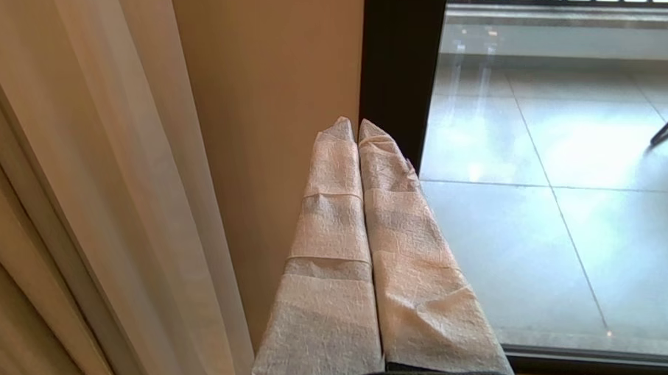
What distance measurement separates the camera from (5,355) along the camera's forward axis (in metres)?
0.677

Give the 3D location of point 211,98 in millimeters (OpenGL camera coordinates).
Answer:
(-163, 115, -621)

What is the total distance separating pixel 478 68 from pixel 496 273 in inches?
37.55

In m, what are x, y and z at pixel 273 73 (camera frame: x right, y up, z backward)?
(-0.077, 0.142, -0.595)

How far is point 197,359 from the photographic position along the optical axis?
2.535ft

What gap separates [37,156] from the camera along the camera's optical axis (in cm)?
44.6

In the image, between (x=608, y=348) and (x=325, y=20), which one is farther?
(x=608, y=348)

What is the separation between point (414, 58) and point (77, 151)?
450 millimetres

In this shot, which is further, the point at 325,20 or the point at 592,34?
the point at 592,34

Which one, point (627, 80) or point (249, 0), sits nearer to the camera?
point (249, 0)

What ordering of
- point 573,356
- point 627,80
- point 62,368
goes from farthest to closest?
point 627,80 > point 573,356 > point 62,368

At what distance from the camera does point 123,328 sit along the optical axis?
66.0cm

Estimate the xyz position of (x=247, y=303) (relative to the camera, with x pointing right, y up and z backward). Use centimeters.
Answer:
(-17.1, -22.8, -93.2)

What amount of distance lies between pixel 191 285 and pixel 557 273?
1.218 metres

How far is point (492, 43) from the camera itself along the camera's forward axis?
2069 millimetres

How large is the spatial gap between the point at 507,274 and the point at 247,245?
3.212ft

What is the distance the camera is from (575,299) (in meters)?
1.444

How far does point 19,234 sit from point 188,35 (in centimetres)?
30.5

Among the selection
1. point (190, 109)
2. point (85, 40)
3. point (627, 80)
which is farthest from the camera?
point (627, 80)

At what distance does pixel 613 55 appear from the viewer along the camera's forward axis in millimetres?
2099

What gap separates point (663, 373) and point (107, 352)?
4.268 feet

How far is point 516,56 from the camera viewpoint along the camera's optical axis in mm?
2162

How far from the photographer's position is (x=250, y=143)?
0.671 meters
